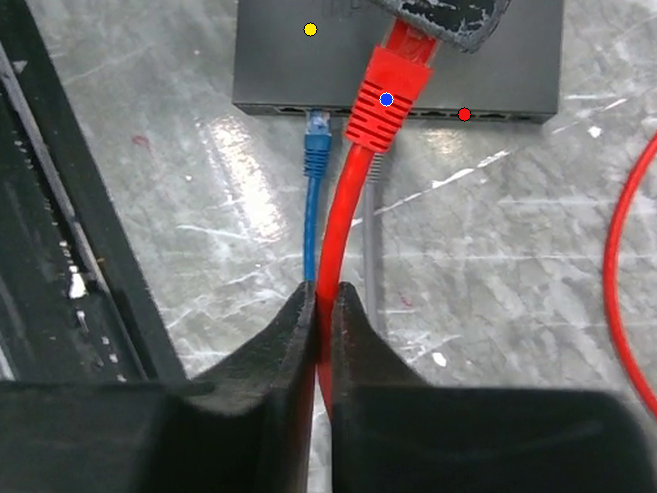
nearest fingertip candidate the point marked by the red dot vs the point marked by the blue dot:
The point marked by the blue dot
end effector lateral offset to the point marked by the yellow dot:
Left by 1.3 centimeters
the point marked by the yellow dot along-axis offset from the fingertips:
15.6 centimeters
